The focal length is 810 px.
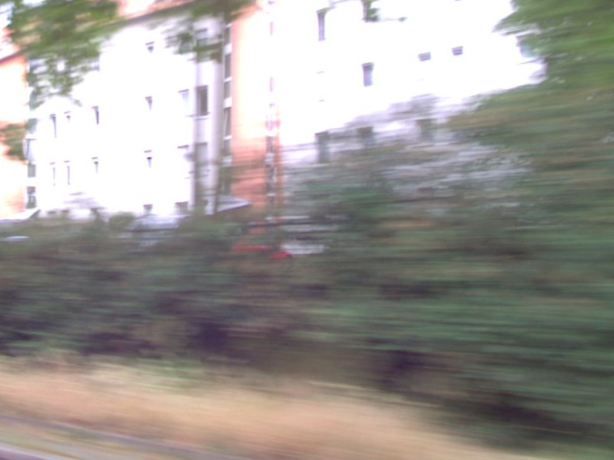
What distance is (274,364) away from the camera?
6.59 metres

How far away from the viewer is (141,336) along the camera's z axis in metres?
7.59

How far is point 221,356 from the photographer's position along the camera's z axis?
22.8 feet

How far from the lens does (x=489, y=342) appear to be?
520 cm

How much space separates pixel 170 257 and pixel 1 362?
104 inches

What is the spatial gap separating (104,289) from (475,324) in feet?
10.4

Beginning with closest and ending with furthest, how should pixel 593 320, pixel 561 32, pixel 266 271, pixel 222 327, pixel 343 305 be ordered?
pixel 593 320
pixel 343 305
pixel 561 32
pixel 266 271
pixel 222 327

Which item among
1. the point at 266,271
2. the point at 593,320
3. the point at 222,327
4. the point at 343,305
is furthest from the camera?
the point at 222,327

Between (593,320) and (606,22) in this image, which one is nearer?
(593,320)

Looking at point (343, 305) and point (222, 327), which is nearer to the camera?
point (343, 305)

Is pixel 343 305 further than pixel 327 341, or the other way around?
pixel 327 341

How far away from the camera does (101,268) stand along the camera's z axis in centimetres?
686

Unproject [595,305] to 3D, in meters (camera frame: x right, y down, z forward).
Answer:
(1.58, 0.42, 5.03)

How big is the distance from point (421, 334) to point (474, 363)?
0.45 meters

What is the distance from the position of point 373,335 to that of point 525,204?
48.4 inches

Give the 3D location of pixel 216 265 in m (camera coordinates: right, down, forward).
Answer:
(-0.73, 0.28, 6.48)

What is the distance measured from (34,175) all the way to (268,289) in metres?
43.0

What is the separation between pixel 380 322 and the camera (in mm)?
5771

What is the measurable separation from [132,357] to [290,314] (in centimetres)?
178

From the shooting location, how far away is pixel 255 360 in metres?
6.15

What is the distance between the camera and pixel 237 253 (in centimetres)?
641

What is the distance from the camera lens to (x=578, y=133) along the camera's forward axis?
17.3 feet

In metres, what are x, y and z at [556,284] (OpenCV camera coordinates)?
(1.41, 0.32, 5.16)
